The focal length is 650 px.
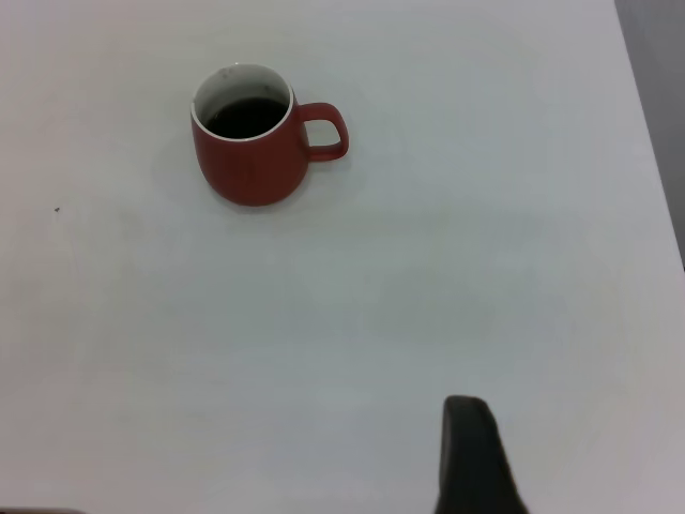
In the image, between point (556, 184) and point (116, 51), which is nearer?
point (556, 184)

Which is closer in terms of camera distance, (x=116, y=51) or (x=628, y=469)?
(x=628, y=469)

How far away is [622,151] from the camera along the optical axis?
0.605 meters

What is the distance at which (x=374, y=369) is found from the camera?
500 mm

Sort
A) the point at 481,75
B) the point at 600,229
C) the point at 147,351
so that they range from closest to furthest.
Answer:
the point at 147,351 → the point at 600,229 → the point at 481,75

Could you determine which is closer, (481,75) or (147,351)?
(147,351)

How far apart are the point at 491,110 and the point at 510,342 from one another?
0.241m

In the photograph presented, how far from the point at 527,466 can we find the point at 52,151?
0.487 m

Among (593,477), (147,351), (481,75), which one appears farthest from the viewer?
(481,75)

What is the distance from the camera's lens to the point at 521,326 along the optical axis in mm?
518

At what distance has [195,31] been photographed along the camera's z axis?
2.249 ft

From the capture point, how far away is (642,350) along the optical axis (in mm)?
508

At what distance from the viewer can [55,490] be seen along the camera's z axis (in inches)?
18.06

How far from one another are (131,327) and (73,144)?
20.2 centimetres

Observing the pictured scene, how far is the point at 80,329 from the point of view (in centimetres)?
51.9

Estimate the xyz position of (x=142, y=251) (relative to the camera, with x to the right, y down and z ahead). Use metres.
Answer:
(-0.164, -0.010, 0.553)

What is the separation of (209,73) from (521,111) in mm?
310

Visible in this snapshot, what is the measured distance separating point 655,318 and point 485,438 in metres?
0.475

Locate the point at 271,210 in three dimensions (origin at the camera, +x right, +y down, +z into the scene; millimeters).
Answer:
(-58, -46, 573)

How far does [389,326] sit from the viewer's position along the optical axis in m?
0.518

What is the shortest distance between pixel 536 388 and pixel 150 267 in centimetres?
32.4

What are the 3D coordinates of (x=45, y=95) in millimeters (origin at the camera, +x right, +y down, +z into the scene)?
(-283, -162, 639)

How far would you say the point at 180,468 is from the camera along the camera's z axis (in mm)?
465
